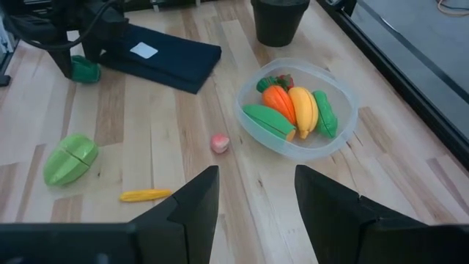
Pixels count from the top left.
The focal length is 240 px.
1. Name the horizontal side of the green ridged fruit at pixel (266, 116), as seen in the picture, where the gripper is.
left
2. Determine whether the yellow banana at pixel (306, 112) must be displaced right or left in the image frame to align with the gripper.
left
